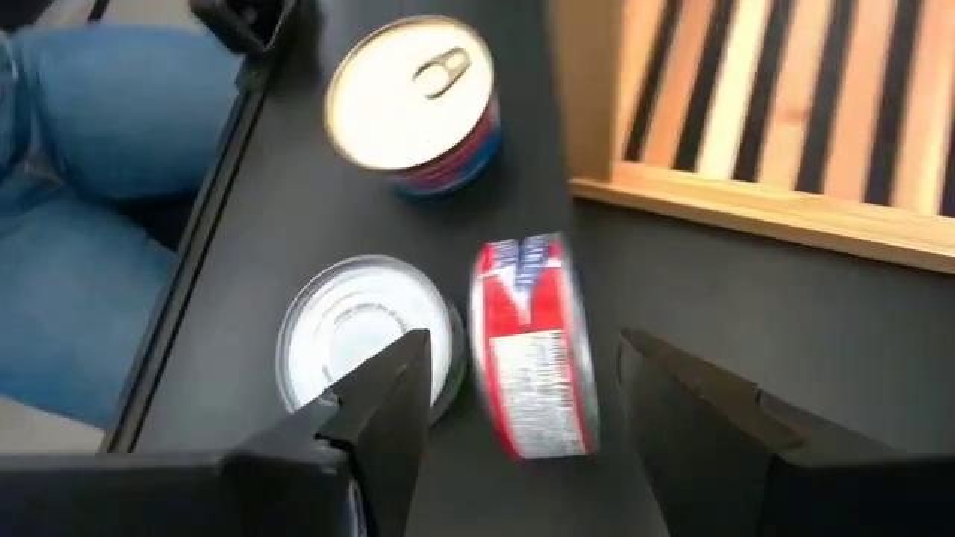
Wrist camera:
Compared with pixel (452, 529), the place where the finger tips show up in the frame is higher.
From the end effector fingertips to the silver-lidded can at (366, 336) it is 12.7 centimetres.
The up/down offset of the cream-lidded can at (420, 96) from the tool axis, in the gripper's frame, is 5.2 centimetres up.
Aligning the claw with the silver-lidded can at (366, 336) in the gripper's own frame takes 6.0 centimetres to the left and 5.0 centimetres down.
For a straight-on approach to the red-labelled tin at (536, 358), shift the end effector 0.9 centimetres to the right and 2.3 centimetres down.
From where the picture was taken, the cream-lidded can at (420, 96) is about 23.4 centimetres away.
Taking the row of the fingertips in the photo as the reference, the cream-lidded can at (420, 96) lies above it.
